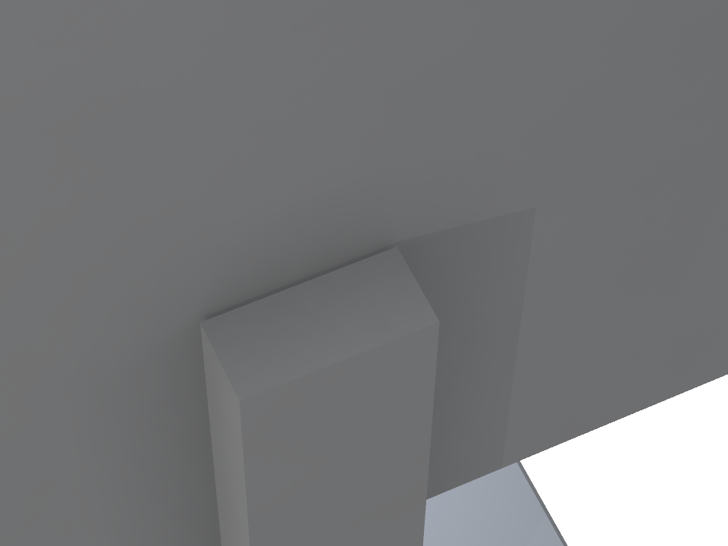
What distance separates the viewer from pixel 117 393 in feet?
1.947

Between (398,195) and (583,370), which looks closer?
(398,195)

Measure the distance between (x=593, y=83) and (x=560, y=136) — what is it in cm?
1.9

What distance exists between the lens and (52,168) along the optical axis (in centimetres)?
50.4

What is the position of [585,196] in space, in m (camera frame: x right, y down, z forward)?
(0.059, -0.021, 0.619)

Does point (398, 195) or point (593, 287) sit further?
point (593, 287)

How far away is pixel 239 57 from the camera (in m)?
0.501

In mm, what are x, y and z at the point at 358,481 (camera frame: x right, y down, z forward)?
(-2, 57, 635)

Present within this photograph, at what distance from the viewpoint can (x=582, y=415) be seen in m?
0.733

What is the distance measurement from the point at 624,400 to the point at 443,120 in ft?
0.677

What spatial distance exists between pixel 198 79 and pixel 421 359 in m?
0.123

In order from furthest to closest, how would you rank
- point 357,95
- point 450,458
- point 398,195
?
point 450,458 > point 398,195 > point 357,95

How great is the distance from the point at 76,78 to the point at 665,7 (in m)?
0.157

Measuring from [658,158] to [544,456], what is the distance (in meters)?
0.276

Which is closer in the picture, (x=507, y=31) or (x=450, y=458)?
(x=507, y=31)

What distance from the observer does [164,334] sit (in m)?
0.581

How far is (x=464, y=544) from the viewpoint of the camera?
84.6 centimetres

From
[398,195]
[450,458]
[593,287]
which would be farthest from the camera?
[450,458]

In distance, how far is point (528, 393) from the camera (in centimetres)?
70.3

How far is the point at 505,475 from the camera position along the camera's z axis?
0.861 m

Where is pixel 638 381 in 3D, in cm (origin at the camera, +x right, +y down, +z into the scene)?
(8.7, 3.4, 73.1)

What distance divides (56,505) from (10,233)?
13.3 cm

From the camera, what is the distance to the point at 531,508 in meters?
0.854
